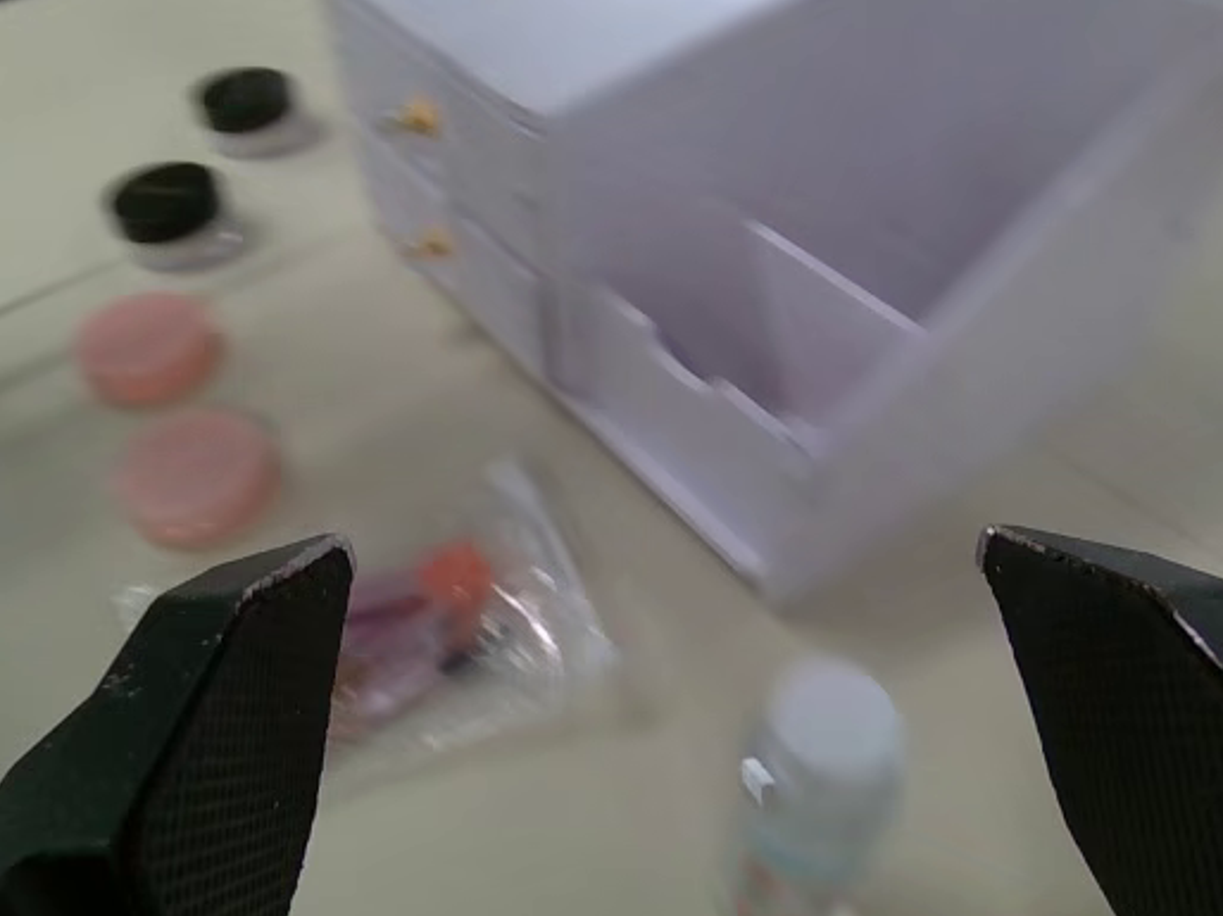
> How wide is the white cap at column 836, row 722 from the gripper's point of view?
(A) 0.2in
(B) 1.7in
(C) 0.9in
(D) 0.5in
C
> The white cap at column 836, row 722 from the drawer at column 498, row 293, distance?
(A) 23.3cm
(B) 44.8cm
A
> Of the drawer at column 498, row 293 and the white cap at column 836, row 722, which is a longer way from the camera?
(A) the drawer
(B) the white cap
A
